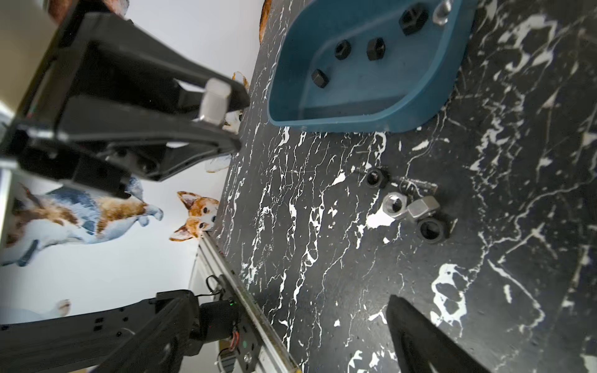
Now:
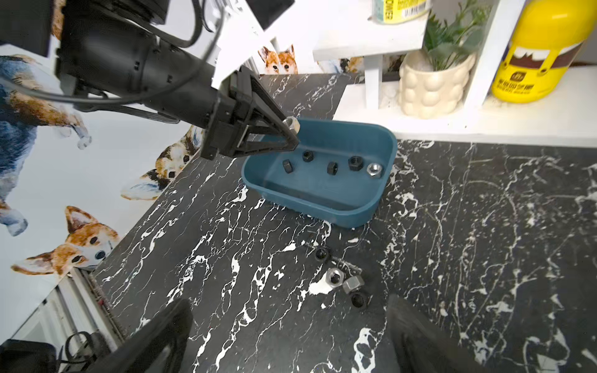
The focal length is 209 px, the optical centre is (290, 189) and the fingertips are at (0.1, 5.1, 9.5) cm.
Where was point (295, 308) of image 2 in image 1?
[354, 245]
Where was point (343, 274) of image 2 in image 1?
[406, 198]
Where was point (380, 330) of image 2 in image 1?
[474, 266]
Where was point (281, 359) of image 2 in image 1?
[347, 297]
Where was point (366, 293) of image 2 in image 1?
[446, 217]
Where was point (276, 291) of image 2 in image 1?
[332, 230]
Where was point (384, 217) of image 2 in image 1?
[474, 88]
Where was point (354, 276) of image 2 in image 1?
[422, 198]
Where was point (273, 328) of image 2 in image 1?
[334, 267]
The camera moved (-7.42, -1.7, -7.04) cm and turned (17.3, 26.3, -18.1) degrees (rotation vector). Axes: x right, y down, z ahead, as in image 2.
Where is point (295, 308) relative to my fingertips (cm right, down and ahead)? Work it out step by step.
Match in image 1: (354, 245)
Lens distortion: small
With the camera's turn undone = (354, 245) rotated by (-17.3, -26.3, 18.1) degrees = (224, 324)
Shift in x = 224 - 295 = -71 px
Pixels from centre = 224 - 290 = -66 px
Depth = (focal length × move right - pixels from centre × move ahead) / shift = (209 × (-7.42) - (-66) × (-7.04)) / (-71) = (-1550.78 - 464.64) / (-71) = -2015.42 / (-71) = 28.4 cm
Right of the camera ≈ 0.7 cm
Down from the camera ≈ 15.1 cm
Offset = (right, down, depth) - fingertips = (0.7, 15.1, 28.4) - (0.1, 5.1, 9.5) = (0.6, 10.0, 18.9) cm
Is that point where the fingertips would close? no
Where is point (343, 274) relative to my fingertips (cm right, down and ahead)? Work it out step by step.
Match in image 1: (406, 198)
Lens distortion: small
With the camera's turn undone = (406, 198) rotated by (-17.3, -26.3, 18.1) degrees = (287, 279)
Shift in x = 287 - 343 = -56 px
Pixels from centre = 287 - 290 = -3 px
Depth = (focal length × move right - pixels from centre × move ahead) / shift = (209 × (-7.42) - (-3) × (-7.04)) / (-56) = (-1550.78 - 21.12) / (-56) = -1571.9 / (-56) = 28.1 cm
Right of the camera ≈ 7.2 cm
Down from the camera ≈ 10.7 cm
Offset = (right, down, depth) - fingertips = (7.2, 10.7, 28.1) - (0.1, 5.1, 9.5) = (7.1, 5.6, 18.6) cm
Is that point where the fingertips would close? no
